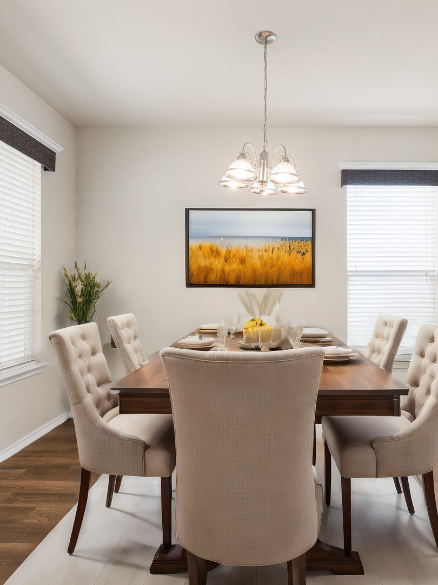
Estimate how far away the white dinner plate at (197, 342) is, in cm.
251.0
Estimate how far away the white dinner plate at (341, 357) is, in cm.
214.6
